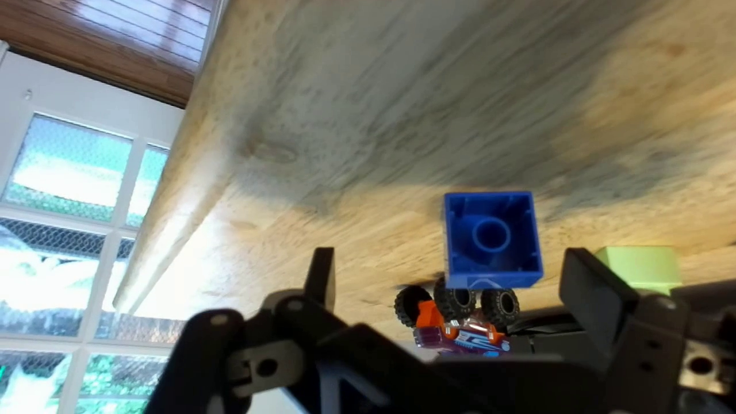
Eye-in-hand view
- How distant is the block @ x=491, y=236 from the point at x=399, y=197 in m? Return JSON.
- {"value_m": 0.04}
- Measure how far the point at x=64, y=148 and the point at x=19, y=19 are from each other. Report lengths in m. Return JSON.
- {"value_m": 0.40}
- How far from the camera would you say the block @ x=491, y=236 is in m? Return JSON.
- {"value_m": 0.16}
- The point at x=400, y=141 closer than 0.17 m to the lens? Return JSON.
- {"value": true}
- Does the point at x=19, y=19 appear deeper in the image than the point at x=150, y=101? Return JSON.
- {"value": false}
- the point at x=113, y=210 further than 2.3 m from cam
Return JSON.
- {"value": false}
